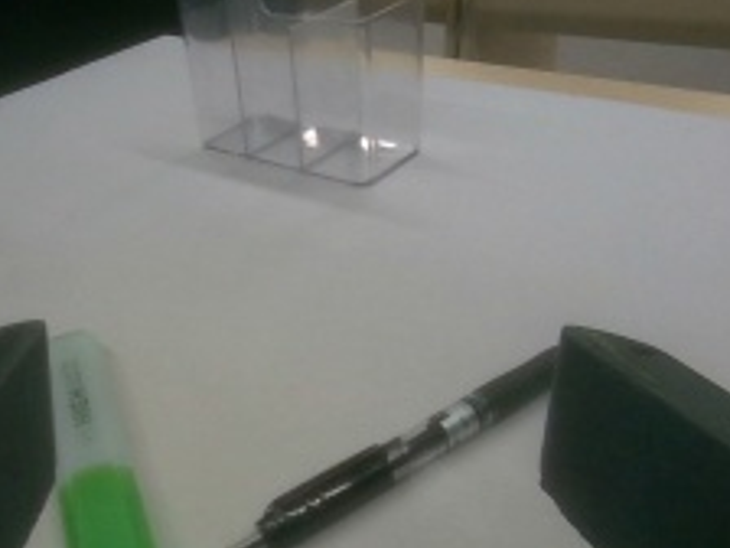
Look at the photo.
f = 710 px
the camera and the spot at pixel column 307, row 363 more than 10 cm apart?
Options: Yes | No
Yes
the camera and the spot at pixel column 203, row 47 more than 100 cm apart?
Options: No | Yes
No
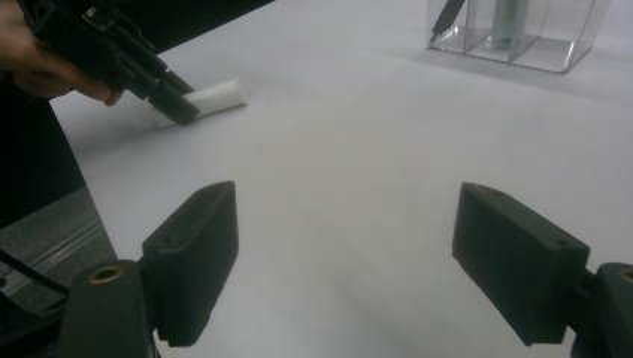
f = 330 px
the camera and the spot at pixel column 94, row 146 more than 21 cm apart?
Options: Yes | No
Yes
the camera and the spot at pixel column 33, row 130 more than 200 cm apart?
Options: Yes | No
No
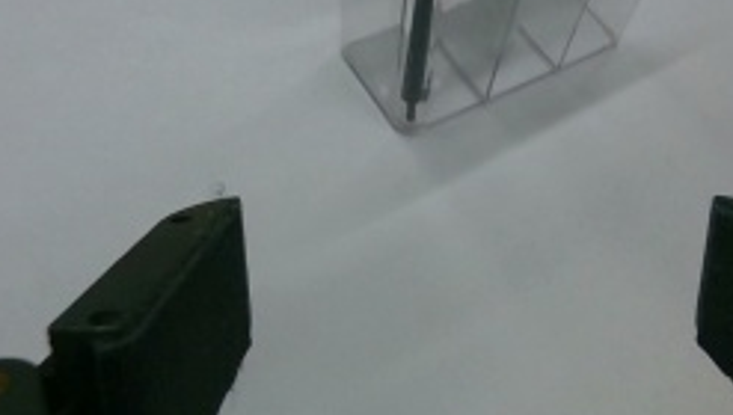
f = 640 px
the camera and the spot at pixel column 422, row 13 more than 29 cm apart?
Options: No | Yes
No
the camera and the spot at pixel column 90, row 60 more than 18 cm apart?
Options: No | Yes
Yes
